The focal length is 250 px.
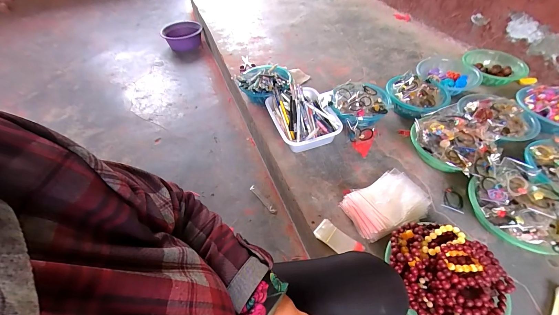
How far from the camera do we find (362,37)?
55.07 inches

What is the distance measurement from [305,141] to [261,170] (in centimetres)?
33.5

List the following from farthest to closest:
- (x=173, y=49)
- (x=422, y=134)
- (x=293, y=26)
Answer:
(x=173, y=49) > (x=293, y=26) > (x=422, y=134)

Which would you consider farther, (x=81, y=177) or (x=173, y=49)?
(x=173, y=49)

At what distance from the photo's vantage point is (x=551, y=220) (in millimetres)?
602

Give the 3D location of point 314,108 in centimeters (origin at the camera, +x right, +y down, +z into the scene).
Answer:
(12.2, -16.9, 87.8)

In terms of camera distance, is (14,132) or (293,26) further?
(293,26)

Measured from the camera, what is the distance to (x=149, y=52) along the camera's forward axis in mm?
2119

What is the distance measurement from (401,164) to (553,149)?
403mm

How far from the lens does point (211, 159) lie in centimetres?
116.7

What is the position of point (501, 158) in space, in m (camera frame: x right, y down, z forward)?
(0.630, 0.002, 0.717)

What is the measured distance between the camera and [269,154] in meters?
0.952

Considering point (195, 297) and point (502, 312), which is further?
point (502, 312)

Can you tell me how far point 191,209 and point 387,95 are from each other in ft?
2.750

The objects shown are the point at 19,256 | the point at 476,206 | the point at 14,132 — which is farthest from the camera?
the point at 476,206

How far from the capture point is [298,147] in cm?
85.3

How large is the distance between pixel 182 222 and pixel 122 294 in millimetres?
171

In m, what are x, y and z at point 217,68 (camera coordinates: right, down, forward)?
(-0.409, -0.584, 1.664)

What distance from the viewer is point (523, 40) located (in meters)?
1.066

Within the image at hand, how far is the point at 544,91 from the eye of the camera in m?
0.897

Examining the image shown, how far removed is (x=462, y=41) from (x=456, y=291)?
1.332m

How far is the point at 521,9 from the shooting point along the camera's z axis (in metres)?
1.043

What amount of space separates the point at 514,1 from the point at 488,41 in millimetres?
176
